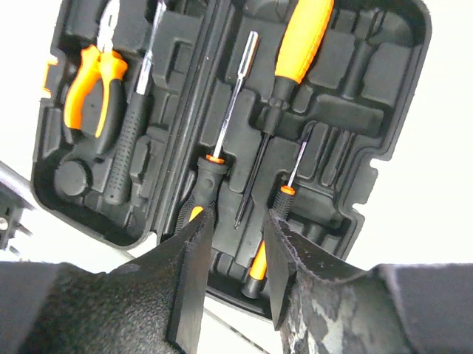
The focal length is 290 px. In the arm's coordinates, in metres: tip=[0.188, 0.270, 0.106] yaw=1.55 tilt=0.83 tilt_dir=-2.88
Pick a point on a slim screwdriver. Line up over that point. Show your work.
Slim screwdriver: pixel (212, 167)
Going straight down, the gripper lands at: (267, 197)
Offset right in the picture: about -0.040 m
Offset up in the picture: about 0.022 m
Picture right, in the arm's axes = (cos(yaw), sin(yaw)) = (cos(1.55), sin(1.55)) = (0.021, 1.000)
Picture up, in the arm's axes = (-sin(yaw), cos(yaw)) = (-1.000, 0.021)
Move = offset right * picture right + offset up * picture up = -0.040 * (0.021, 1.000) + 0.022 * (-1.000, 0.021) = (-0.023, -0.040) m
Target = tip + move = (0.188, 0.270) + (-0.023, -0.040) = (0.165, 0.230) m
Distance to move = sqrt((-0.023)^2 + (-0.040)^2) = 0.046 m
Lined up before moving (within 0.02 m)? 0.046 >= 0.02, so no
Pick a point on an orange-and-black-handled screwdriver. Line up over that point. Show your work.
Orange-and-black-handled screwdriver: pixel (307, 25)
Going straight down, the gripper lands at: (267, 197)
Offset right in the picture: about 0.029 m
Offset up in the picture: about 0.121 m
Picture right, in the arm's axes = (cos(yaw), sin(yaw)) = (cos(1.55), sin(1.55)) = (0.021, 1.000)
Picture up, in the arm's axes = (-sin(yaw), cos(yaw)) = (-1.000, 0.021)
Move = offset right * picture right + offset up * picture up = 0.029 * (0.021, 1.000) + 0.121 * (-1.000, 0.021) = (-0.120, 0.032) m
Target = tip + move = (0.188, 0.270) + (-0.120, 0.032) = (0.068, 0.302) m
Distance to move = sqrt((-0.120)^2 + 0.032^2) = 0.124 m
Lined up before moving (within 0.02 m)? 0.124 >= 0.02, so no
